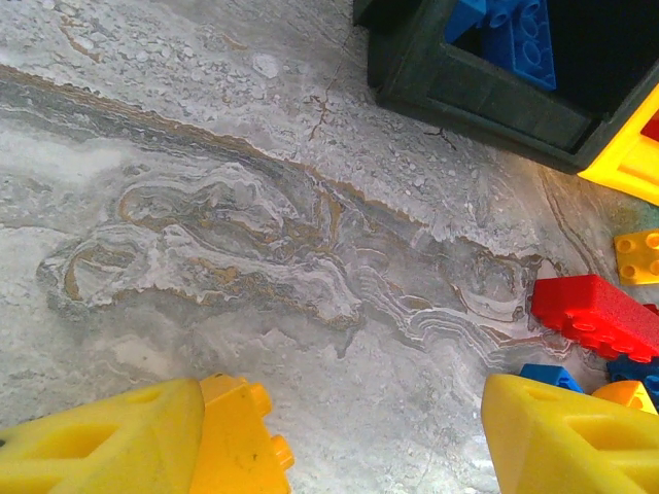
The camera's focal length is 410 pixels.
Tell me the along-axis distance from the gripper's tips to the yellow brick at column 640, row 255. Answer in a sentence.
To be level with the yellow brick at column 640, row 255, the gripper must still advance 15cm.

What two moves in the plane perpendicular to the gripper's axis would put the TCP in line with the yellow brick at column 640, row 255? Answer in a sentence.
In the end effector's frame, pointing the fingers straight at the yellow brick at column 640, row 255 calls for a shift of 18cm right and 4cm down.

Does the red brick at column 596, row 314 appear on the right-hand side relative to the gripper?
Yep

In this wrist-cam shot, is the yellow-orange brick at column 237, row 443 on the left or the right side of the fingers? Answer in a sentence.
In the photo, the yellow-orange brick at column 237, row 443 is found to the left of the gripper.

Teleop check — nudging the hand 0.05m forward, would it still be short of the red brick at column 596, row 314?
Yep

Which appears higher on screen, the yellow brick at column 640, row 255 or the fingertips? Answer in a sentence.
The yellow brick at column 640, row 255 is higher in the shot.

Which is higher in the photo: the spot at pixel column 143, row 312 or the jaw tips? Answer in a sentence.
The spot at pixel column 143, row 312 is higher in the photo.

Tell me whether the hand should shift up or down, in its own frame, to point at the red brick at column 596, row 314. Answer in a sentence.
In the gripper's frame, pointing straight at the red brick at column 596, row 314 requires the gripper to move down.

